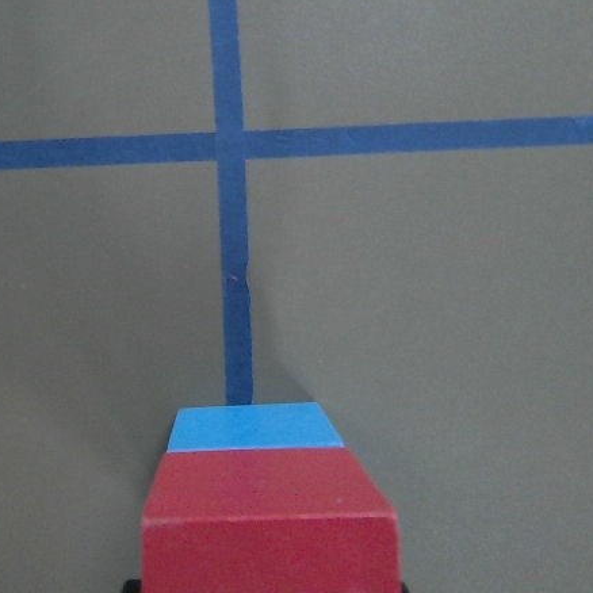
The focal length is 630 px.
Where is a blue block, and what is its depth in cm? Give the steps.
Position in the image: (275, 424)
Edge pixels: (171, 429), (331, 424)
Size in pixels = sqrt((331 - 171)**2 + (429 - 424)**2) = 160 px
Actual size ~ 5.0 cm
Distance = focal length * actual size / size in pixels = 630 * 5.0 / 160 = 19.7 cm
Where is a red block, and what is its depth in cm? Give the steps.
Position in the image: (278, 519)
Edge pixels: (142, 520), (396, 520)
Size in pixels = 396 - 142 = 254 px
Actual size ~ 5.6 cm
Distance = focal length * actual size / size in pixels = 630 * 5.6 / 254 = 13.9 cm
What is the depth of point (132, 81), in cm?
22.4
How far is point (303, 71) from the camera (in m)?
0.224
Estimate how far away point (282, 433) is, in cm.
19.2
